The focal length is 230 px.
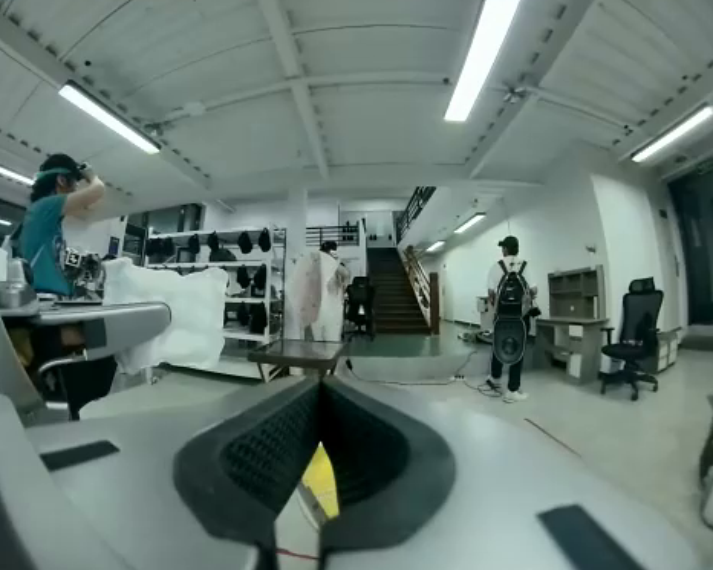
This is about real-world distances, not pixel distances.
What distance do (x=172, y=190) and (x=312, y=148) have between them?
2664 millimetres

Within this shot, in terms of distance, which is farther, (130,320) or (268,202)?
(268,202)

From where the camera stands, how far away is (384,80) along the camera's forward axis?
4.950 ft

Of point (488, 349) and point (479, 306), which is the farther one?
point (479, 306)

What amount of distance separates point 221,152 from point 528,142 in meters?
3.77

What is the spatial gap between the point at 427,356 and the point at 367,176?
245.7 centimetres

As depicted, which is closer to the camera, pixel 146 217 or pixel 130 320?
pixel 130 320

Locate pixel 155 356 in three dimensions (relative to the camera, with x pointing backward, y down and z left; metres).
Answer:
(-0.136, 0.059, 0.151)

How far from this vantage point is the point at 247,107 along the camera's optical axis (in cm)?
166.7

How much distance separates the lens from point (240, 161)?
2.55m

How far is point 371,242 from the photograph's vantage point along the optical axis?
5740 mm

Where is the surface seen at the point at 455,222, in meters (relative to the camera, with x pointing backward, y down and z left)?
(-4.689, -1.298, -2.118)

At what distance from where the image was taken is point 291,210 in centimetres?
287.3

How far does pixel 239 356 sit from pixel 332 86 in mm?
3029

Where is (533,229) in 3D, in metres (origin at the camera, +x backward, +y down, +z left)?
(-3.081, -0.778, -2.713)

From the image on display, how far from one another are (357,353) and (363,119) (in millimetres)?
2780

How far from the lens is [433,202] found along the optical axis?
410.0cm

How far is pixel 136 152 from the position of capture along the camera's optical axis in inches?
73.77

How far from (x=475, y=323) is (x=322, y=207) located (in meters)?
4.76

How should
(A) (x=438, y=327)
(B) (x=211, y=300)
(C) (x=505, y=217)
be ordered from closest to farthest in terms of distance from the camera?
(B) (x=211, y=300), (C) (x=505, y=217), (A) (x=438, y=327)

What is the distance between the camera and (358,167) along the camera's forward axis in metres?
2.86

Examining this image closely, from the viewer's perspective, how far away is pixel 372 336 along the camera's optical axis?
156.64 inches

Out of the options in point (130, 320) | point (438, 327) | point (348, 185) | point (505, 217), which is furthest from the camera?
point (438, 327)
